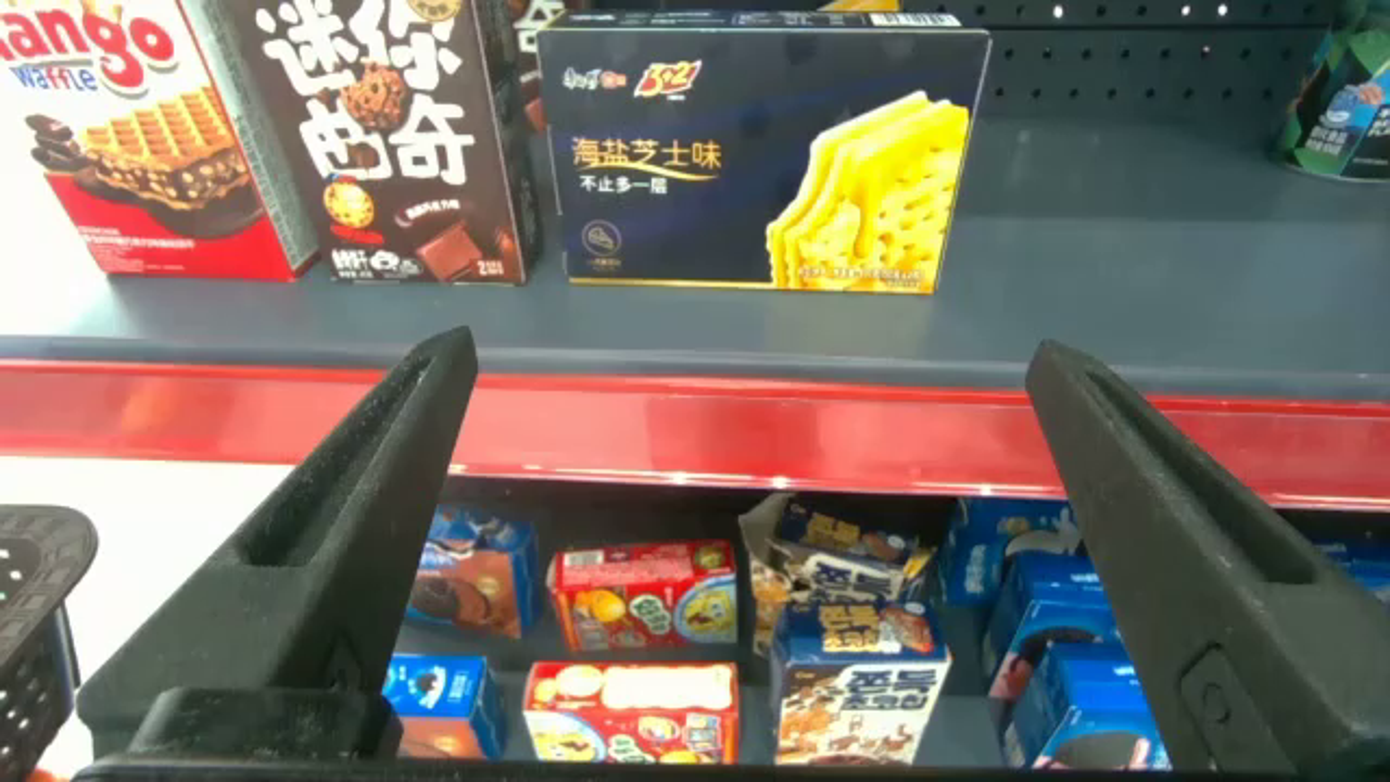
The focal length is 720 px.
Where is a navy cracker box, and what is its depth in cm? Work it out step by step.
Position in the image: (759, 150)
Edges: (549, 143), (966, 157)
Size in the image = √((966 − 549)² + (157 − 143)²) = 417 px
Physical size ≈ 15.6 cm
Distance from the camera = focal length × physical size / size in the image = 720 × 15.6 / 417 = 26.9 cm
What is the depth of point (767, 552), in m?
0.519
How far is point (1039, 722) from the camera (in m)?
0.467
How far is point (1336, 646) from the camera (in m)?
0.069
